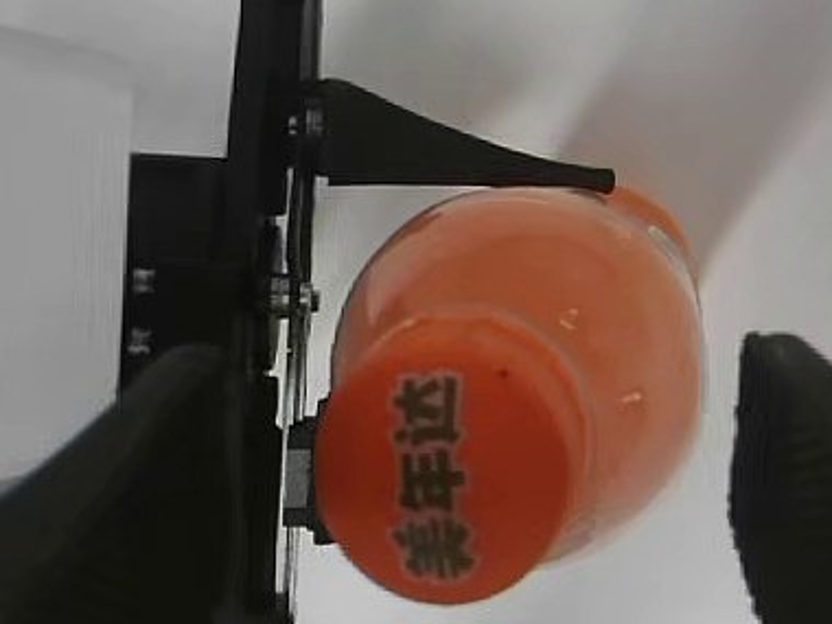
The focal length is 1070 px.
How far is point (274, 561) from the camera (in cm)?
25.4
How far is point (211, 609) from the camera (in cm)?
11.3
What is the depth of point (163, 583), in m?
0.098
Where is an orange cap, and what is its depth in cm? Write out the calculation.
Position in the image: (449, 436)
Edges: (451, 314), (451, 603)
Apparent size = 603 - 314 = 289 px
Real size ~ 3.1 cm
Depth = focal length * real size / apparent size = 1070 * 3.1 / 289 = 11.5 cm
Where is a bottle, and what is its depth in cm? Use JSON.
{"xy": [513, 408], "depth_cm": 11.7}
